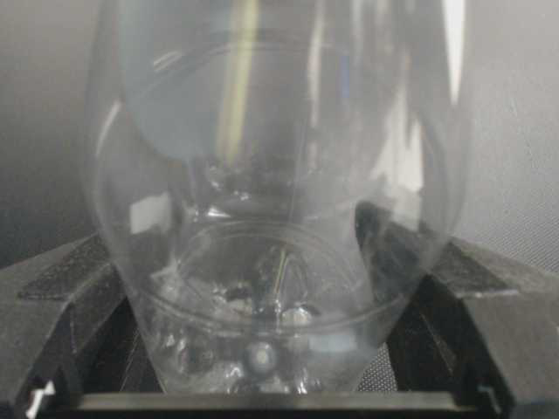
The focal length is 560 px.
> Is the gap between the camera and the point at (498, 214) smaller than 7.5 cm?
no
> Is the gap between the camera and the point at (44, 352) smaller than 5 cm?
no
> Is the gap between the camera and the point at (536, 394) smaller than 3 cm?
no
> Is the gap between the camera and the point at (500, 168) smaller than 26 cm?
yes
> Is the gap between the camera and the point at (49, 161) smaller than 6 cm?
no
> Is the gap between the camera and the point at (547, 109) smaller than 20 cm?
yes
